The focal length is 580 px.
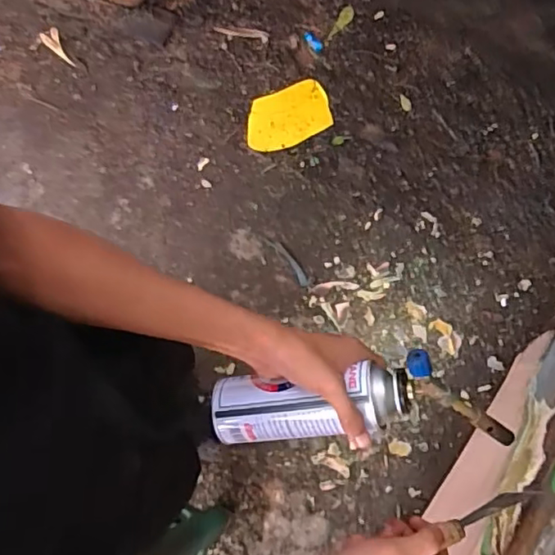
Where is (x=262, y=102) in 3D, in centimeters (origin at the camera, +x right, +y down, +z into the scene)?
(-3.7, -43.1, 142.1)

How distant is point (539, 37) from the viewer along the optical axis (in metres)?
1.288

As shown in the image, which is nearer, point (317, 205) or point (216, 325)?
point (216, 325)

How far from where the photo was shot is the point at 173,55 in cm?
144.9

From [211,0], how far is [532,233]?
98.4cm

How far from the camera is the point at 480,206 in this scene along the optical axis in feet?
4.445

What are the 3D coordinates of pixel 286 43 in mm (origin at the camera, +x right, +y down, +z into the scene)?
(24, -588, 1450)

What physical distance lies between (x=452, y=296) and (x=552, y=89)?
0.560 metres

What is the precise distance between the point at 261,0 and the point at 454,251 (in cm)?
79.5

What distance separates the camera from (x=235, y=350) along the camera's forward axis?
50.5cm

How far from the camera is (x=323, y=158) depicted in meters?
1.400

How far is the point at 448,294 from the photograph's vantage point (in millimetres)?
1326

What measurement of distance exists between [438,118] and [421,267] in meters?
0.375

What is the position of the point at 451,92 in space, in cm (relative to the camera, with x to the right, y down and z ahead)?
(42.7, -45.4, 141.6)

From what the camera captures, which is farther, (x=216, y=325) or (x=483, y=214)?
(x=483, y=214)

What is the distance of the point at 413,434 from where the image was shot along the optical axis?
1285 mm

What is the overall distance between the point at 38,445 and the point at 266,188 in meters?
1.019

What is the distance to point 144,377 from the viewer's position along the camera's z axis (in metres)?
0.531

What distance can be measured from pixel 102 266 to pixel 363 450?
981 millimetres

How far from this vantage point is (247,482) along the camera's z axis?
1.294 meters

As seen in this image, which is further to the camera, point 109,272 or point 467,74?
point 467,74
